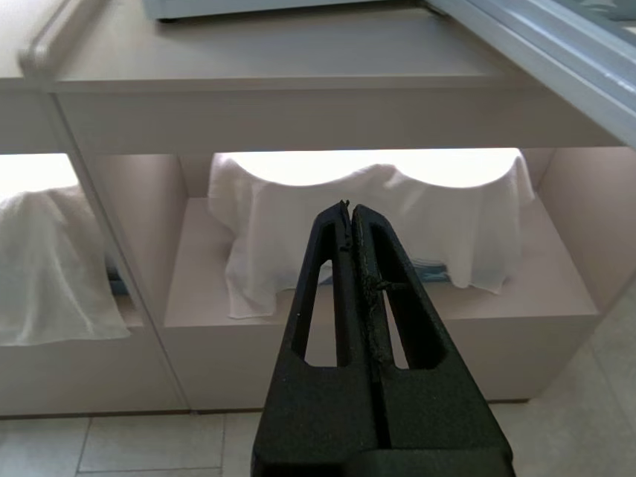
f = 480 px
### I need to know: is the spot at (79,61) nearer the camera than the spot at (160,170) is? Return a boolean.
true

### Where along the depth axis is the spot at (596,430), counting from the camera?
around 117.0 cm

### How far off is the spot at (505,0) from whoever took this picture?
around 49.3 cm

